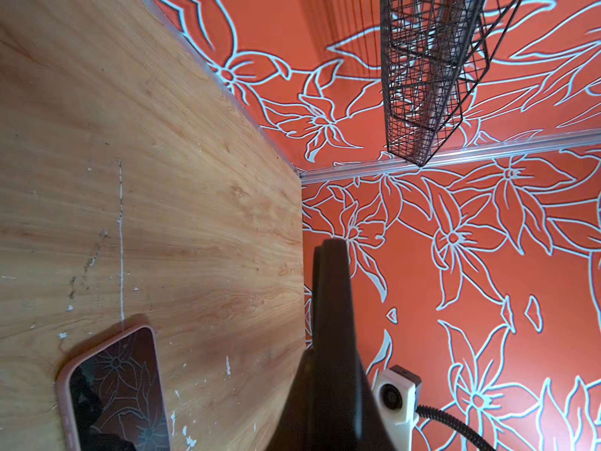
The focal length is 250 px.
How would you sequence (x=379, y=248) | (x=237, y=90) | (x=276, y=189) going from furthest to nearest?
(x=379, y=248), (x=276, y=189), (x=237, y=90)

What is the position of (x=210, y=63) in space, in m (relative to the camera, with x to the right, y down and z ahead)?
(-0.149, -0.256, 0.434)

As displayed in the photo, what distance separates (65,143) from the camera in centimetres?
22.2

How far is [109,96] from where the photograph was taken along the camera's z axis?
0.849ft

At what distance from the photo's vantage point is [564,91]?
478 millimetres

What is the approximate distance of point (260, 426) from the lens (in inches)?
18.47

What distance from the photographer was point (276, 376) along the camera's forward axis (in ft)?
1.787

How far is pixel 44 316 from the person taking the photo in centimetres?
20.4

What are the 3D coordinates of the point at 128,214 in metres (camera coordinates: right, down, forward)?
(-0.169, -0.011, 0.268)

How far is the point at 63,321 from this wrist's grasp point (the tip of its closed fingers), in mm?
223

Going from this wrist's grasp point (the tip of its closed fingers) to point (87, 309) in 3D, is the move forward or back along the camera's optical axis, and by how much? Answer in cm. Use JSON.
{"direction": "forward", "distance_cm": 13.4}

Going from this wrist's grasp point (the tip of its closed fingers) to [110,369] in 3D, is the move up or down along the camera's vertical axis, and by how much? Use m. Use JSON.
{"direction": "down", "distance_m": 0.065}

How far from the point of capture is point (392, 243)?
774 millimetres

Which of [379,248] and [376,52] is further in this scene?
[379,248]

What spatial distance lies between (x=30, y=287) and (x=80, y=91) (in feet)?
0.501

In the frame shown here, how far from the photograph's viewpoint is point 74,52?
233 mm

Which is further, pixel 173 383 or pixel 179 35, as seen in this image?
pixel 179 35

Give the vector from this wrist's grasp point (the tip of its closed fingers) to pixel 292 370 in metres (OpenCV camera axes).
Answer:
(-0.025, 0.276, 0.526)

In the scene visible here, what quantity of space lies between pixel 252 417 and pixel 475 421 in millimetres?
600

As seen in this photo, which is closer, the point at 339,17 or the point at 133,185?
the point at 133,185

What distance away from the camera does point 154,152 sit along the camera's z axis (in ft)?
0.988

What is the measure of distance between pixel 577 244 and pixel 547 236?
7.0cm

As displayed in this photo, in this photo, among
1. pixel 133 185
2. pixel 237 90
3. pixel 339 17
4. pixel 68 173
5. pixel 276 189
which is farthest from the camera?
pixel 276 189

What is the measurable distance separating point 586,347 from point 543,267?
0.195m

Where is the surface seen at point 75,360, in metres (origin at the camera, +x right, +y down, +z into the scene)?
(-0.169, 0.095, 0.212)

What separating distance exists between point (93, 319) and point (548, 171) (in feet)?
3.309

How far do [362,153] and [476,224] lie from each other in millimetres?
391
